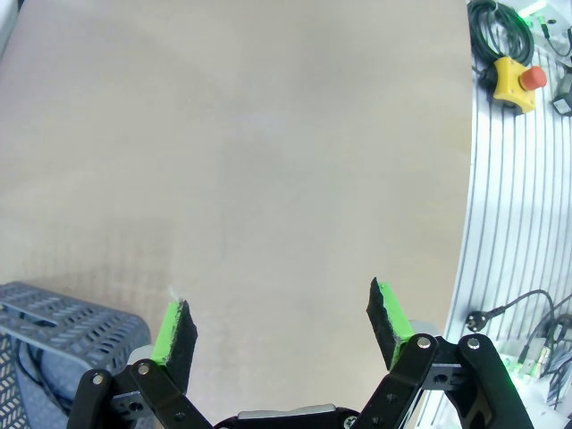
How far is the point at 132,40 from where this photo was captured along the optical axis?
0.919 ft

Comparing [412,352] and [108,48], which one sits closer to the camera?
[412,352]

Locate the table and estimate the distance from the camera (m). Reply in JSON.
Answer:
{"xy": [268, 134], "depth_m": 0.293}

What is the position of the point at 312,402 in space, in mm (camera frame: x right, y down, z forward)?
(27, 194, 305)

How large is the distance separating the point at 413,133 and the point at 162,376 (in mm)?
304

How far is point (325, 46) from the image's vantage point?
293 mm

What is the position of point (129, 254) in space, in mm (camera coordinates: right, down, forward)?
(-153, 34, 289)

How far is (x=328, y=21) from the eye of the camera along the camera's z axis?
0.958ft

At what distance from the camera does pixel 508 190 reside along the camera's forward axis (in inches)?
18.26

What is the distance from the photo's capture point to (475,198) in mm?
461

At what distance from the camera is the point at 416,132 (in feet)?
0.991

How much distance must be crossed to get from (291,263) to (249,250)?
4.0 cm

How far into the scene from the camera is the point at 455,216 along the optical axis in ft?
1.009

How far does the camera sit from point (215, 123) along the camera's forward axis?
290 millimetres

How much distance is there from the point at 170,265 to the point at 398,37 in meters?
0.333

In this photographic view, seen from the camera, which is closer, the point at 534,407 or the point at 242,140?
the point at 242,140

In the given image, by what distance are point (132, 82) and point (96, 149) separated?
7.7 centimetres

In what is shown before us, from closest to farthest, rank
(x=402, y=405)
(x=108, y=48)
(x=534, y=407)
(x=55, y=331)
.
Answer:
(x=402, y=405) → (x=55, y=331) → (x=108, y=48) → (x=534, y=407)
